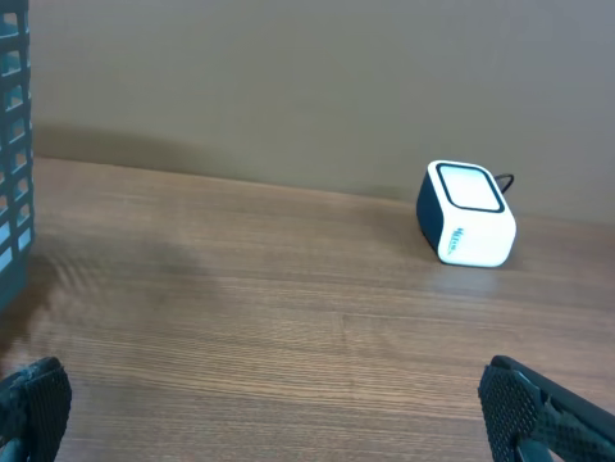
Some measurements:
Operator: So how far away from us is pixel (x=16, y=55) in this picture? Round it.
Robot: Roughly 0.27 m.
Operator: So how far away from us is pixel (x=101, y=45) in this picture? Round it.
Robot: Roughly 0.52 m.
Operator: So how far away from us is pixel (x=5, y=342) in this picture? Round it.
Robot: Roughly 0.29 m.
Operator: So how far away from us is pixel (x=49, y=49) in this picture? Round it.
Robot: Roughly 0.52 m.
